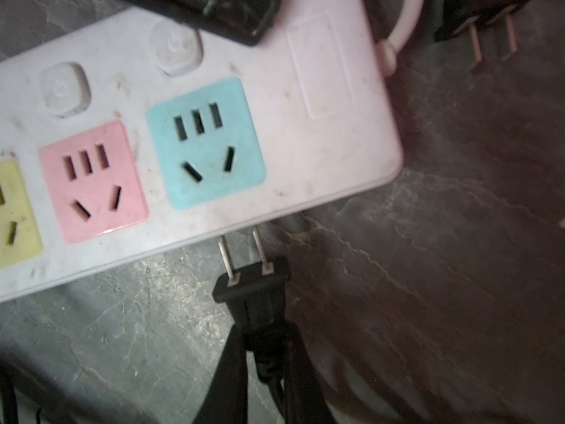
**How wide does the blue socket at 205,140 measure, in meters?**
approx. 0.033 meters

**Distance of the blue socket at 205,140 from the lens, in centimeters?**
approx. 8.0 centimeters

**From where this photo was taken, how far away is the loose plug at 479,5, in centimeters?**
approx. 8.8 centimeters

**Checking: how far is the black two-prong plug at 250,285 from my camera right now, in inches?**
approx. 3.3 inches

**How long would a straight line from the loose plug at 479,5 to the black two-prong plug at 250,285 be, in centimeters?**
approx. 12.3 centimeters

